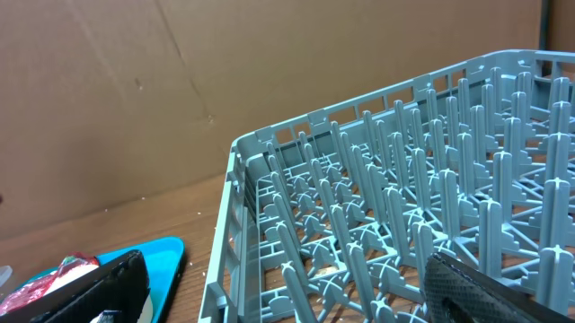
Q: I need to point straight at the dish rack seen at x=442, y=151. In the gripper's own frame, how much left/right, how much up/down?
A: Right by 201 mm and down by 73 mm.
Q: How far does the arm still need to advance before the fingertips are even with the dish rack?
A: Around 275 mm.
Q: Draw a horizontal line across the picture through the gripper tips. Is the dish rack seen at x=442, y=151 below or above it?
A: Above.
